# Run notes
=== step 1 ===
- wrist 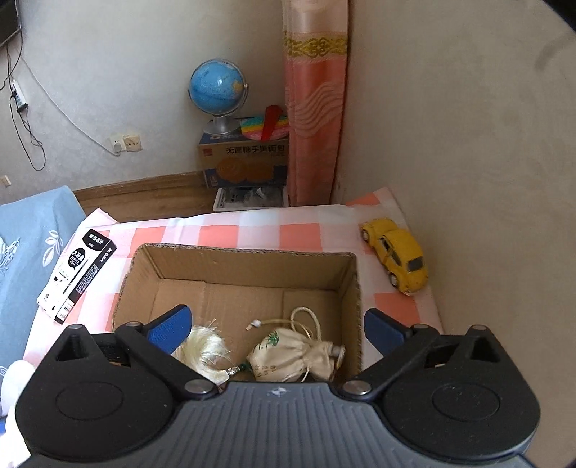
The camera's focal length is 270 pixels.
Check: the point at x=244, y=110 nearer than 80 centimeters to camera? No.
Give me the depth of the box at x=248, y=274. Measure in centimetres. The box at x=248, y=274 lies at roughly 28.8 centimeters from the camera.
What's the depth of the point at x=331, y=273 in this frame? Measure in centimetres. The scene depth at the point at x=331, y=273 is 27.5 centimeters.
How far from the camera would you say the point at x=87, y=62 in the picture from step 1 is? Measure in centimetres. The camera sees the point at x=87, y=62 in the picture from step 1 at a depth of 71.0 centimeters.
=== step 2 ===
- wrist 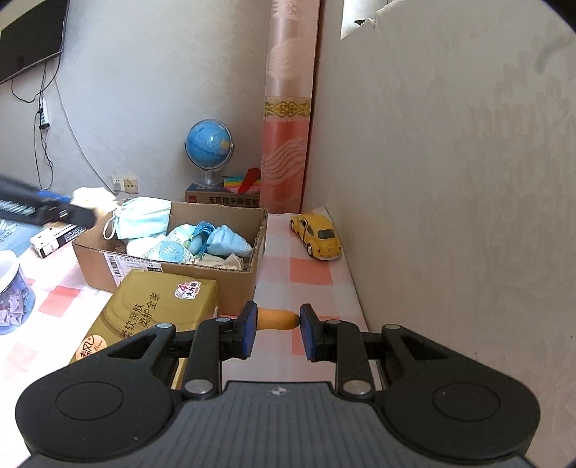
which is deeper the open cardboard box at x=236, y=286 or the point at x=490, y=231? Of the open cardboard box at x=236, y=286 and the point at x=490, y=231, the more remote from the camera is the open cardboard box at x=236, y=286.
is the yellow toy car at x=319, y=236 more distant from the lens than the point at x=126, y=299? Yes.
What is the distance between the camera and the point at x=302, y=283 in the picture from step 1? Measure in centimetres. The z-distance from the camera to the point at x=302, y=283 in the picture from step 1 is 29.4 centimeters.
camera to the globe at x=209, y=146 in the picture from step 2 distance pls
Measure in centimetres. The estimated depth of the globe at x=209, y=146 in the picture from step 2 from the camera is 100.4 centimeters.
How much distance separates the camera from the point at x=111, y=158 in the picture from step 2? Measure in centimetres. The distance between the lens and the point at x=111, y=158 in the picture from step 2 is 117.7 centimeters.
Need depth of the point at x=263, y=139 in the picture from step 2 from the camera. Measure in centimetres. In camera coordinates, the point at x=263, y=139 in the picture from step 2 has a depth of 81.6 centimeters.
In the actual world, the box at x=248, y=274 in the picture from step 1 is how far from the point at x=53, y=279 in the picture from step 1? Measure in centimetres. Going straight from the box at x=248, y=274 in the picture from step 1 to the point at x=53, y=279 in the picture from step 1 covers 31.6 centimeters.
